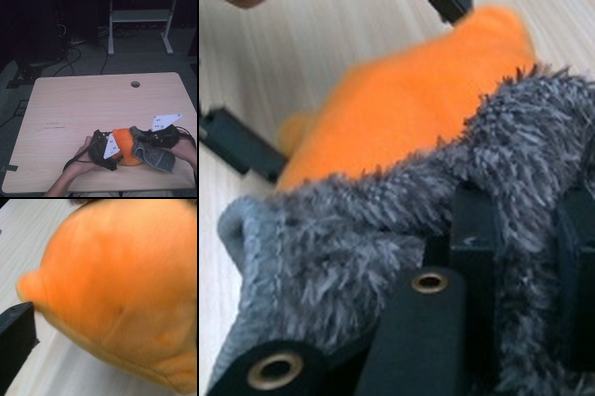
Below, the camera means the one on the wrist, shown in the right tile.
what depth is the point at (271,161) at
Answer in a sentence.
In camera coordinates, the point at (271,161) has a depth of 16.4 centimeters.
Please compute the straight-line distance between the point at (257,300) and the grey fuzzy cloth seen at (378,230). Answer in a sentence.
A string stretched from the point at (257,300) to the grey fuzzy cloth seen at (378,230) would measure 2.7 centimeters.
Which lies at a shorter distance from the camera: the grey fuzzy cloth seen at (378,230) or the orange plush toy seen at (399,105)? Answer in a sentence.
In the depth comparison of the grey fuzzy cloth seen at (378,230) and the orange plush toy seen at (399,105), the closer one is the grey fuzzy cloth.
Which sits in front relative to the camera, the point at (352,280) or the point at (429,103)? Answer in a sentence.
Weighing the point at (352,280) against the point at (429,103) for camera distance, the nearer is the point at (352,280).
